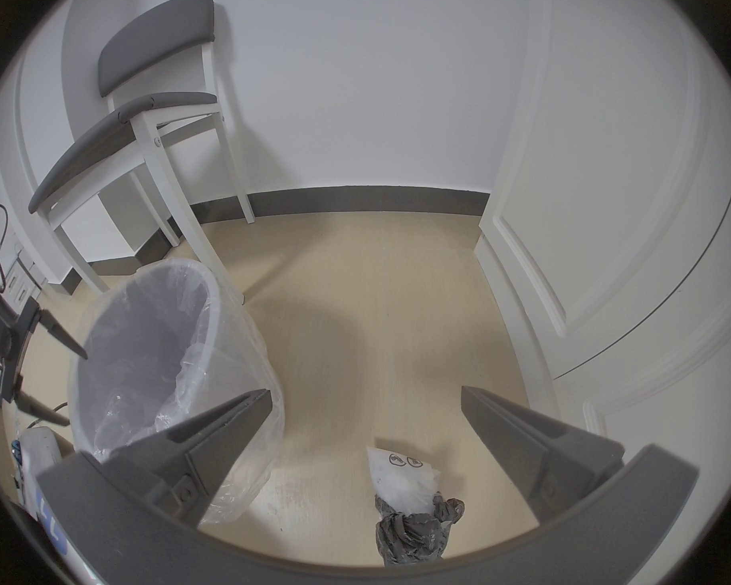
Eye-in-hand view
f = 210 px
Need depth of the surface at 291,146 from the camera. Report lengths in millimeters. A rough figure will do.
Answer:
514mm
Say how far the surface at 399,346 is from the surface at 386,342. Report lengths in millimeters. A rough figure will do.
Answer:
26mm
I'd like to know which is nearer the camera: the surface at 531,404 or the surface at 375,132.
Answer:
The surface at 531,404
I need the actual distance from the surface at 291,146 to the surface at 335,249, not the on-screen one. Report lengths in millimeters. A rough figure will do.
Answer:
347mm
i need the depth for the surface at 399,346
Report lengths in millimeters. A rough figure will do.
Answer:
386mm
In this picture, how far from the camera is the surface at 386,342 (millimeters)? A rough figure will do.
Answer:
392mm
